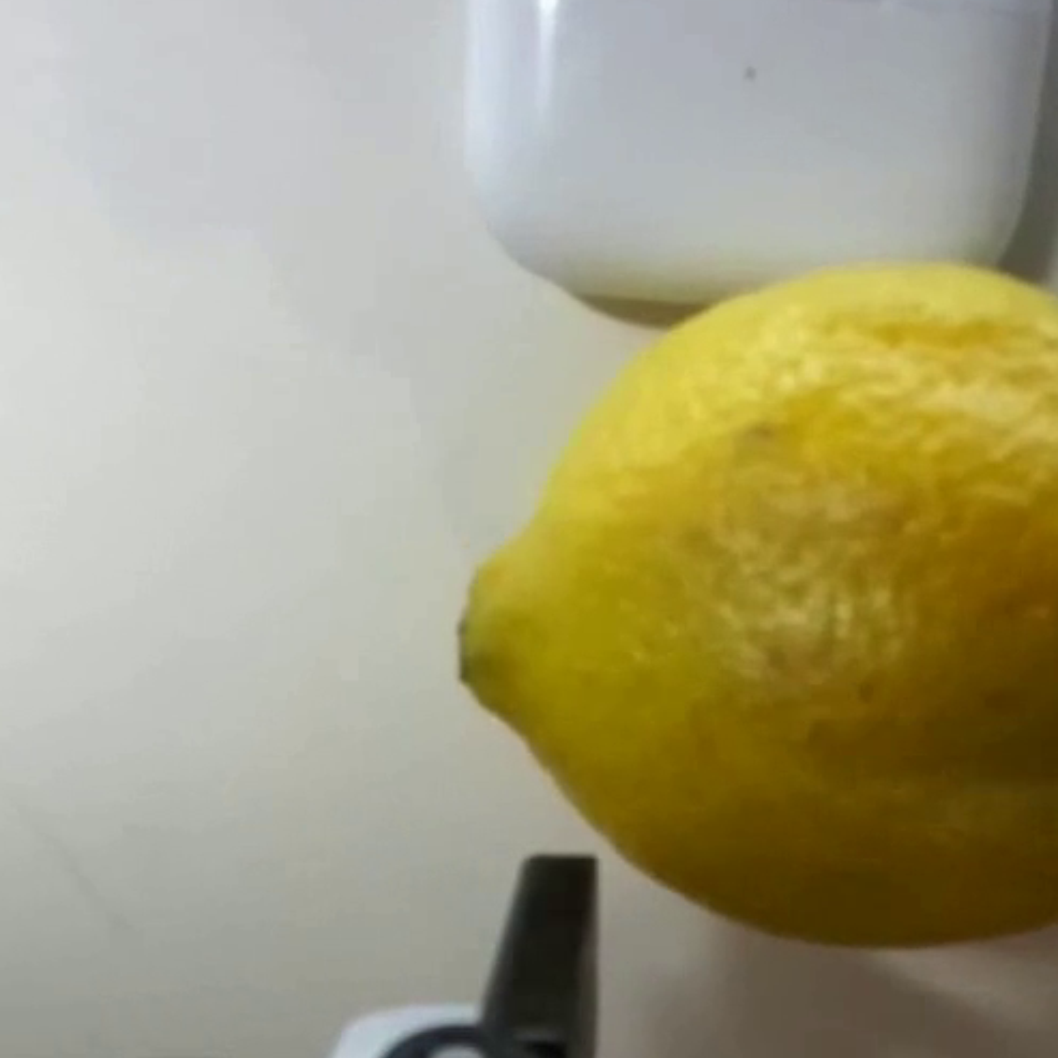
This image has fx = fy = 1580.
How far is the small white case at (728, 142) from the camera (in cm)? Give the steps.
True span ≈ 6.0 cm
Edges: (462, 142), (1035, 142)
Span in pixels = 1035 - 462 = 573 px
Distance from the camera = focal length × true span / span in pixels = 1580 × 6.0 / 573 = 16.5 cm
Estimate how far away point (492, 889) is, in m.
0.20
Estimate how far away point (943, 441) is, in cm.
13.1
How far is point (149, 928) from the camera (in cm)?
20.1
